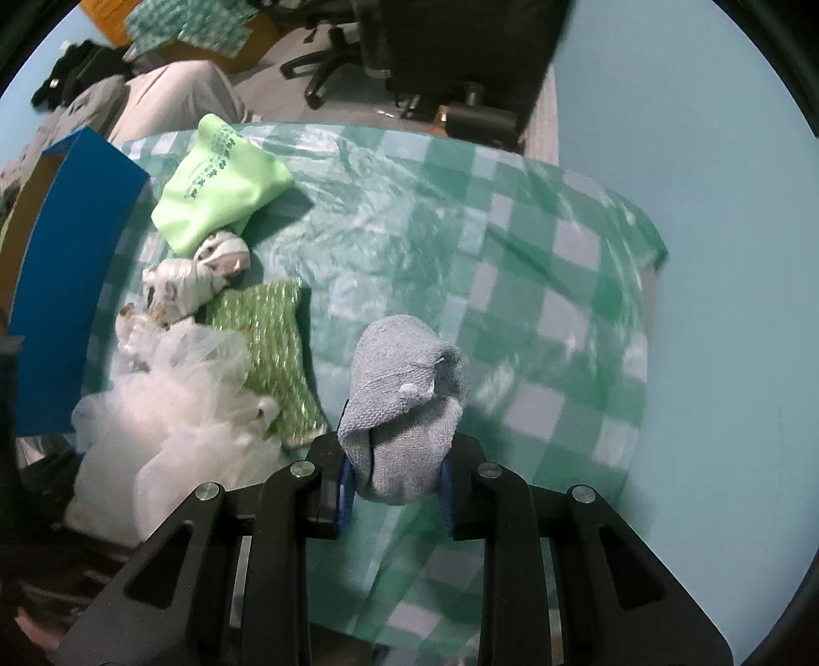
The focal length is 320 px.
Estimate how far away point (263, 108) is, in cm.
107.8
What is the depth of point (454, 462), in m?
0.085
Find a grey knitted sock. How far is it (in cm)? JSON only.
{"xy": [408, 384], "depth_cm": 8.8}
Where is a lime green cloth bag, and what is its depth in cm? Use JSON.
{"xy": [225, 179], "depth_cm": 17.7}
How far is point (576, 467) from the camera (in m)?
0.165
